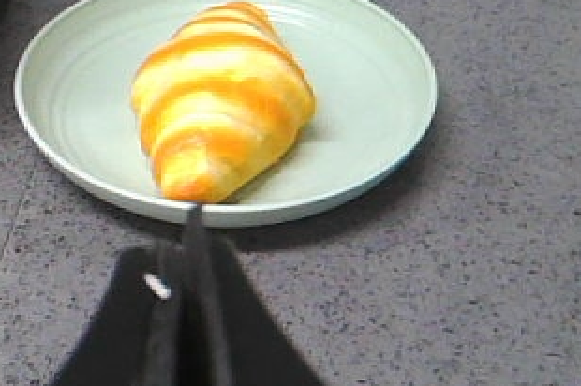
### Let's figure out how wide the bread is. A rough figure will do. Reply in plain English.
The breadth of the bread is about 8cm.

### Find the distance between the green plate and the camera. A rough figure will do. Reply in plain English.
The camera is separated from the green plate by 46cm.

